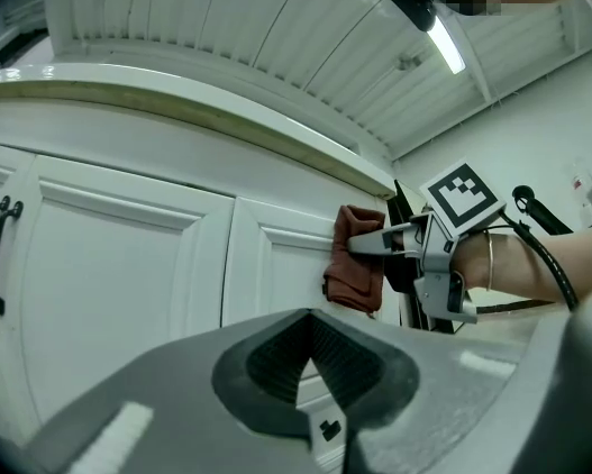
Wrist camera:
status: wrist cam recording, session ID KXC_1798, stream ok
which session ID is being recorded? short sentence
The session ID is KXC_1798.
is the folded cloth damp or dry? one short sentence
I can't tell from the photo whether the cloth is damp.
the cloth at 355,267 further from lens than point 299,363
Yes or no?
yes
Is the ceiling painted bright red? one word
No
Give the depth of point 319,279 relative to the camera.
~23.8 centimetres
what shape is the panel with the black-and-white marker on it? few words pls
flat square
